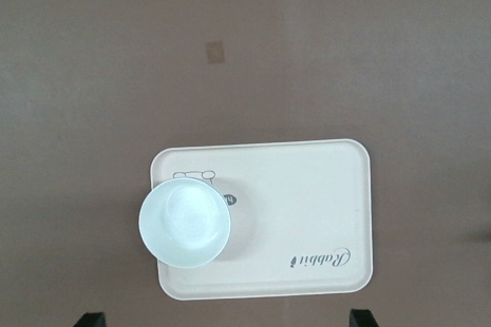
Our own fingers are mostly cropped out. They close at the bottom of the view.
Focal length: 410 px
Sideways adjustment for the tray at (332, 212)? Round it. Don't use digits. Right twelve centimetres
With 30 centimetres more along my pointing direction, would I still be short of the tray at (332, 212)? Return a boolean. True
